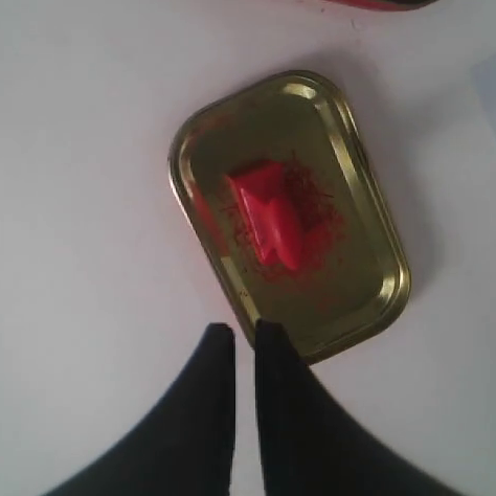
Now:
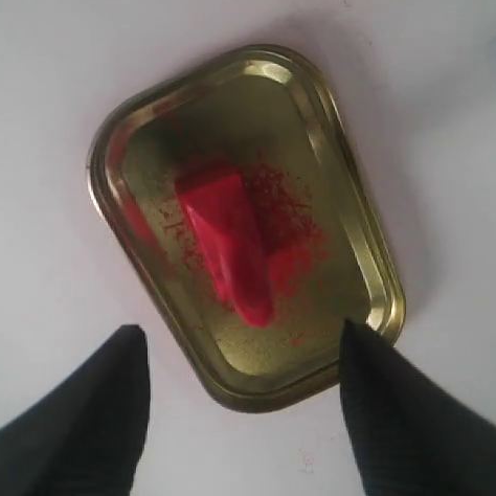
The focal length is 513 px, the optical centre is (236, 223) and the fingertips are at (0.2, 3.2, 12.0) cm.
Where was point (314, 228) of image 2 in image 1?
[335, 214]
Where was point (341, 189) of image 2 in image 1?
[357, 184]
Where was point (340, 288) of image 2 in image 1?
[356, 264]
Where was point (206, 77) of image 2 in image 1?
[254, 95]
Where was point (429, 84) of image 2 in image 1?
[426, 101]
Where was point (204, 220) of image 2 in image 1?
[253, 198]
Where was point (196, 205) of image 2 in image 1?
[247, 188]
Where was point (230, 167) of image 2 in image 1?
[272, 163]
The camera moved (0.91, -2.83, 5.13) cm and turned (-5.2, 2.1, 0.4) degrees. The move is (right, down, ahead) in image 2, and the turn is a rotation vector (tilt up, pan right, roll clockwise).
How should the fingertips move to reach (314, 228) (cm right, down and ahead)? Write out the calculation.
Match in image 1: (335, 214)
Lens distortion: small
With the camera's turn undone = (335, 214) rotated by (5.2, -2.1, -0.4) degrees = (316, 167)
Parallax in y = 167 - 228 = -61 px
Pixels from centre = 167 - 223 = -56 px
Depth = (focal length * move down - pixels from centre * move ahead) / parallax = (513 * (-2.83) - (-56) * 5.13) / (-61) = (-1451.79 - (-287.28)) / (-61) = -1164.51 / (-61) = 19.1 cm
Right of the camera = (x - centre x) * depth / focal length = (314 - 236) * 19.1 / 513 = 2.9 cm
Down from the camera = (y - centre y) * depth / focal length = (228 - 223) * 19.1 / 513 = 0.2 cm
Offset = (right, down, depth) - fingertips = (2.9, 0.2, 19.1) - (0.2, 3.2, 12.0) = (2.7, -3.0, 7.1) cm
Between the fingers? no
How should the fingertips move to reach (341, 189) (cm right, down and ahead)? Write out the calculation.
Match in image 1: (357, 184)
Lens distortion: small
With the camera's turn undone = (357, 184) rotated by (5.2, -2.1, -0.4) degrees = (338, 136)
Parallax in y = 136 - 189 = -53 px
Pixels from centre = 136 - 223 = -87 px
Depth = (focal length * move down - pixels from centre * move ahead) / parallax = (513 * (-2.83) - (-87) * 5.13) / (-53) = (-1451.79 - (-446.31)) / (-53) = -1005.48 / (-53) = 19.0 cm
Right of the camera = (x - centre x) * depth / focal length = (341 - 236) * 19.0 / 513 = 3.9 cm
Down from the camera = (y - centre y) * depth / focal length = (189 - 223) * 19.0 / 513 = -1.3 cm
Offset = (right, down, depth) - fingertips = (3.9, -1.3, 19.0) - (0.2, 3.2, 12.0) = (3.7, -4.5, 7.0) cm
Between the fingers? no
